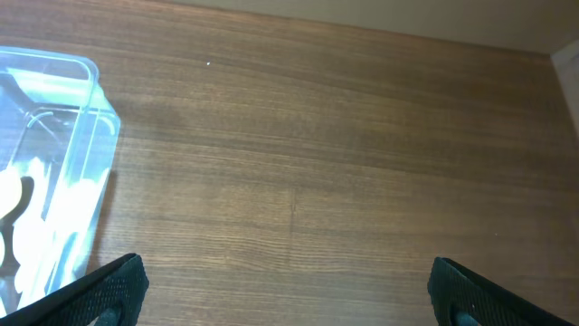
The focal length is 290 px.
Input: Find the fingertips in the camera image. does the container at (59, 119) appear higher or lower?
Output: higher
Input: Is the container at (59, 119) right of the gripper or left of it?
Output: left
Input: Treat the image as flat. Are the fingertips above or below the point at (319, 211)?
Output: below
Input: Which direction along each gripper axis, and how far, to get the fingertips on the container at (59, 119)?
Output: 28.6cm left, 3.0cm down, 27.9cm forward
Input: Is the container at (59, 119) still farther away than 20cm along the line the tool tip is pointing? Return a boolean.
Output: true
